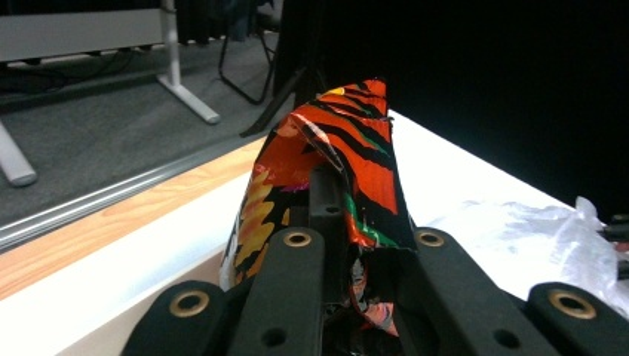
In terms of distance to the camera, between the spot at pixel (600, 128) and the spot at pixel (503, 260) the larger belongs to the spot at pixel (600, 128).
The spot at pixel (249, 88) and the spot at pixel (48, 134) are 3.1 ft apart.
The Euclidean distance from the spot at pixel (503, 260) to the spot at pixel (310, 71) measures 4.2 ft.
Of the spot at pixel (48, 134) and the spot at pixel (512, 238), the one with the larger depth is the spot at pixel (48, 134).
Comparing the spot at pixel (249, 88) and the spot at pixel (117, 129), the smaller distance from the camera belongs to the spot at pixel (117, 129).
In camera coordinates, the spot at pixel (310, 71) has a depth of 4.9 ft.
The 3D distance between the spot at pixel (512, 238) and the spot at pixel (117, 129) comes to 4.9 ft.
